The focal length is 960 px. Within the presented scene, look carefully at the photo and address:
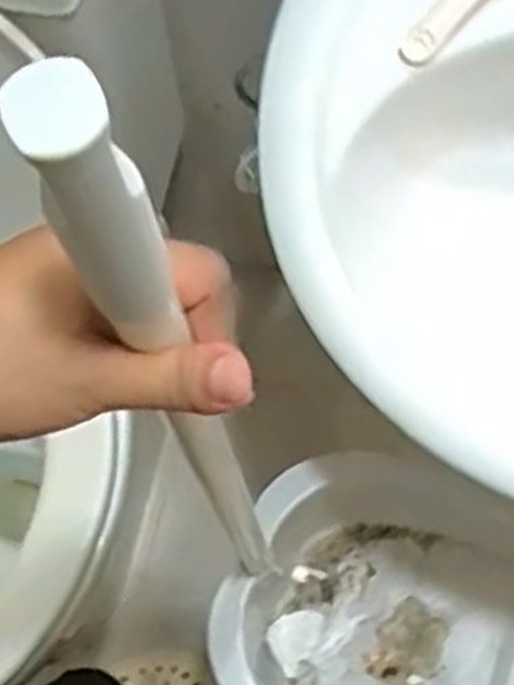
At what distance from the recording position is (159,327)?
0.899 feet

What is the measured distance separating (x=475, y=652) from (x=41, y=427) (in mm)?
612

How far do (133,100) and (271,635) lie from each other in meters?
0.47

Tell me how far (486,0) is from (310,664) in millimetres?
528

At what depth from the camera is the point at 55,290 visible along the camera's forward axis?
271 mm

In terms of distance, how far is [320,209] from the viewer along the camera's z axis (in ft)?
1.89

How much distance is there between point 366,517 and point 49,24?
1.577ft

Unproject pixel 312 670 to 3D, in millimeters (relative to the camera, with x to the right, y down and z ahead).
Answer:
(47, 276, 798)

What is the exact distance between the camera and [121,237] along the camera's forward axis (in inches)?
8.98

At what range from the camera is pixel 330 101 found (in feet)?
1.98

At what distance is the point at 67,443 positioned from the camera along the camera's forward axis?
0.88 metres

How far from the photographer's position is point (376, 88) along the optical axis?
609mm

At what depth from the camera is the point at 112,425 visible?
87.1cm

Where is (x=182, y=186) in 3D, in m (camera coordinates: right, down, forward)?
(-0.093, -0.194, 1.196)

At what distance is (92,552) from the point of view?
33.94 inches

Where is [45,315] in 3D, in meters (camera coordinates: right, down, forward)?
(-0.060, -0.008, 0.270)

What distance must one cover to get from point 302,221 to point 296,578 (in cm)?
38.7

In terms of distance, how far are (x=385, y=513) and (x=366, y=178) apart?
345 millimetres
